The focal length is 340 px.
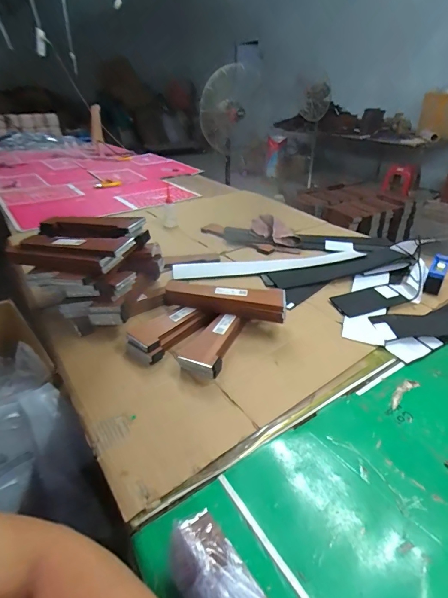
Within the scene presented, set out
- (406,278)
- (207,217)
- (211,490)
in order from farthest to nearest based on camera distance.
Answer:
(207,217) → (406,278) → (211,490)

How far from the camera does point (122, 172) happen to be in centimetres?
219.5

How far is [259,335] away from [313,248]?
51.1 centimetres

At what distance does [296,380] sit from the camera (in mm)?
721

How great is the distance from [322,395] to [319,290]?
38.1 cm

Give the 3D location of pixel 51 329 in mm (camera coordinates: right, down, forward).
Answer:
(-409, 72, 808)

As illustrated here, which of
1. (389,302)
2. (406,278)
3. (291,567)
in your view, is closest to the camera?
(291,567)

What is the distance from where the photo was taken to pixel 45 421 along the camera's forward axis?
690 mm

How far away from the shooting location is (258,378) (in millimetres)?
721

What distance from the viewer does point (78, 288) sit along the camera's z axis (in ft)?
2.448

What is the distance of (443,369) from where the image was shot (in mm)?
736

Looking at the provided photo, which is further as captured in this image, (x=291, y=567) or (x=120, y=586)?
(x=291, y=567)

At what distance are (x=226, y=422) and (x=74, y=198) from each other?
151.4cm

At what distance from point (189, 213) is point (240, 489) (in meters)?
1.236

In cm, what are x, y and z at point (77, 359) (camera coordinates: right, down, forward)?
(-33.7, 13.8, 78.2)

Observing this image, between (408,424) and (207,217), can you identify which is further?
(207,217)

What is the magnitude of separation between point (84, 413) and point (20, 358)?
8.25 inches

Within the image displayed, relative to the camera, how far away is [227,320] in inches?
31.99

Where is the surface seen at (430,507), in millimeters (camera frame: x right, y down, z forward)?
(305, 308, 504)

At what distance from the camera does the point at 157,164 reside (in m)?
2.471

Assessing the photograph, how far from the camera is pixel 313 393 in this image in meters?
0.694

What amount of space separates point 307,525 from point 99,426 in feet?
1.244

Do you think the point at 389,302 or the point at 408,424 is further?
the point at 389,302
